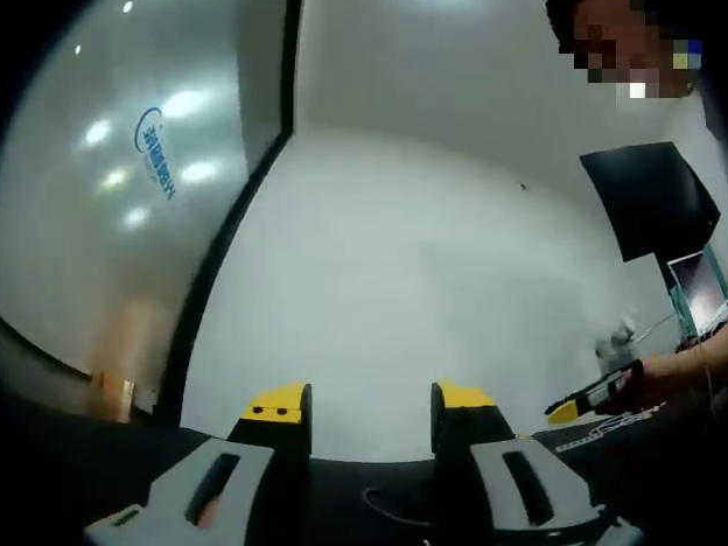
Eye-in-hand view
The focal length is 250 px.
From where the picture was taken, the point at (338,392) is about 63.0 centimeters away.
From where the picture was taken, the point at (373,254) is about 90.9 centimeters away.
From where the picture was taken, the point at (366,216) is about 101.4 centimeters away.
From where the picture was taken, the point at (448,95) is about 115.6 centimeters away.
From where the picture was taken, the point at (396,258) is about 91.7 centimeters away.
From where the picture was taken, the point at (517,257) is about 104.6 centimeters away.
